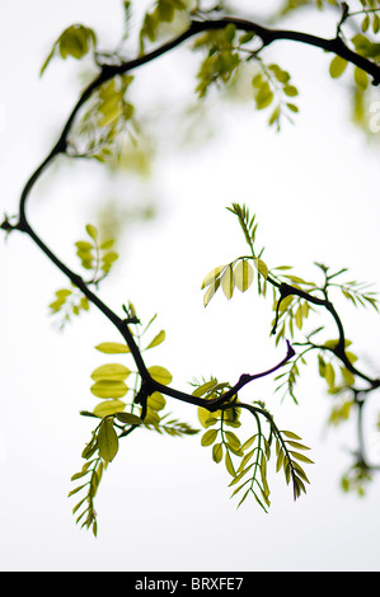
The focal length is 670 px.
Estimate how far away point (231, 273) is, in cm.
51.1
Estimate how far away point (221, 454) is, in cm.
56.1
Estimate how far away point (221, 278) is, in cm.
51.2
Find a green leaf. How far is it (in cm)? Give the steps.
Location: (107, 441)
Edge pixels: (107, 419), (108, 461)
Size in pixels = √((108 - 107)² + (461 - 419)²) = 42 px
Real size ≈ 3.3 cm
Distance = focal length · real size / size in pixels = 670 · 3.3 / 42 = 52.6 cm
